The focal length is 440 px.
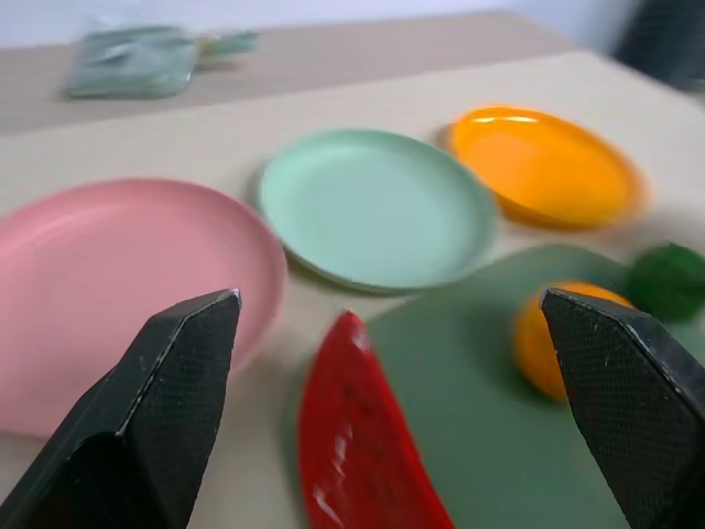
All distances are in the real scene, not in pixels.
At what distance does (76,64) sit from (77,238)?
0.936 ft

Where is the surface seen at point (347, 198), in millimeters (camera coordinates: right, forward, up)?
(-4, 358, 56)

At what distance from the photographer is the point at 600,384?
0.257 feet

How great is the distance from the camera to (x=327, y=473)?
193 millimetres

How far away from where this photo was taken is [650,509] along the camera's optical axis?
6.6cm

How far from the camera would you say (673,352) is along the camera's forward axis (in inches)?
2.64

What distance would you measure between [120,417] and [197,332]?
0.022 m

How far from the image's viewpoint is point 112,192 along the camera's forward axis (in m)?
0.309

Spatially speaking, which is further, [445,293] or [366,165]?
[366,165]

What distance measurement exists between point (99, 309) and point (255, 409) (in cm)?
11.3

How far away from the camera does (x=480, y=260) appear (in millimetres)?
316

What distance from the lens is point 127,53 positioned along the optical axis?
1.551ft

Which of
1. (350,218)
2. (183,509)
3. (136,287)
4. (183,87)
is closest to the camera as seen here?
(183,509)

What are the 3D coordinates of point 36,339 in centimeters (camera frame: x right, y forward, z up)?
(-17.2, 23.5, -4.0)

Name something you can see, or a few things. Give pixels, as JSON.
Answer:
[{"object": "wedge", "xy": [359, 441]}]

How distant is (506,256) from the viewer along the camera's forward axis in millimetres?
340

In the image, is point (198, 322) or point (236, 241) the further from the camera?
point (236, 241)

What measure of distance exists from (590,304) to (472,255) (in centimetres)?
24.6
